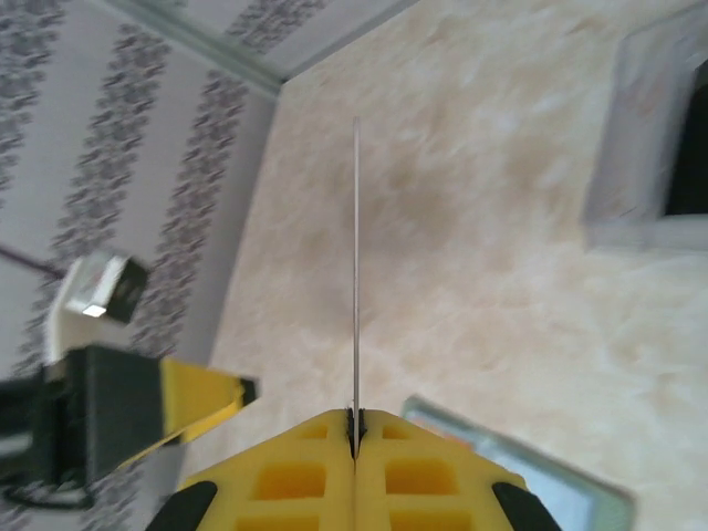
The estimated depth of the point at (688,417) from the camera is 0.201 m.
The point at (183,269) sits 0.702 m from the camera.
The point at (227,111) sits 0.728 m from the camera.
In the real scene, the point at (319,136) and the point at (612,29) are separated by 0.358 m, point to point.
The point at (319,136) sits 0.566 m from the camera.
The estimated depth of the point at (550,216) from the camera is 0.281 m.
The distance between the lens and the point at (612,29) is 0.278 m.
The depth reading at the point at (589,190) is 0.255 m.
